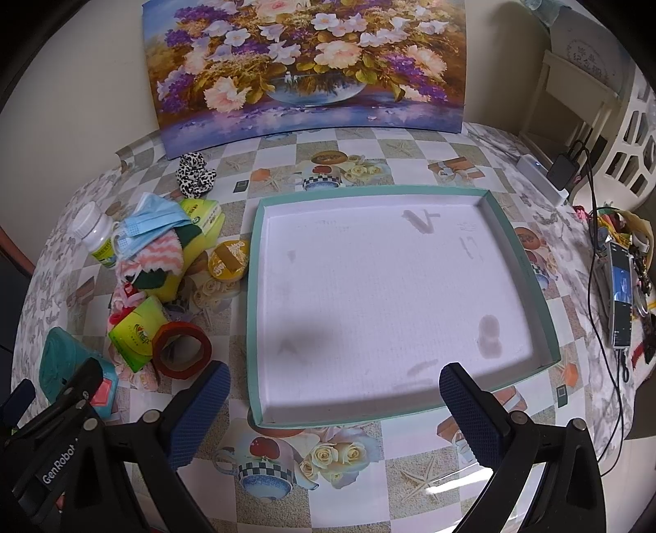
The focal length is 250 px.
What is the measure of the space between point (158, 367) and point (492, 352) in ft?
1.037

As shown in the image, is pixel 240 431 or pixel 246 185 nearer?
pixel 240 431

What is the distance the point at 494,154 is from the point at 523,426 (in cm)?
50.1

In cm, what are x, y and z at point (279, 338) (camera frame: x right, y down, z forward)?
(-4.8, 4.5, 22.2)

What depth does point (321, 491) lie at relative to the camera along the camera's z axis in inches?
6.34

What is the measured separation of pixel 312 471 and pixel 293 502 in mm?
36

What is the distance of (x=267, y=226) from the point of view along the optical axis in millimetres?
279

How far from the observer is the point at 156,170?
0.380m

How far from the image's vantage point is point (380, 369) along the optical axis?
207mm

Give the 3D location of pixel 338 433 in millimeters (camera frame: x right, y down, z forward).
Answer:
(5, 121, 186)

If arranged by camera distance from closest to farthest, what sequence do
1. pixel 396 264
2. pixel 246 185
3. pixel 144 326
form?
pixel 144 326 < pixel 396 264 < pixel 246 185

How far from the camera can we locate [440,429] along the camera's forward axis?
0.181m

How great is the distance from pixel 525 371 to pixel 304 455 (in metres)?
0.231

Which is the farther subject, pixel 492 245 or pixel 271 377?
pixel 492 245

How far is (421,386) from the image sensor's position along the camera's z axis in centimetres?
19.8

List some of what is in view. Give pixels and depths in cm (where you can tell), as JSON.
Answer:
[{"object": "empty teal-rimmed tray", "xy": [254, 287], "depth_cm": 22.1}, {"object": "flower painting", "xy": [312, 62]}]

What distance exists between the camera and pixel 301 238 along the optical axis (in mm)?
271

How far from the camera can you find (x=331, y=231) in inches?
10.80
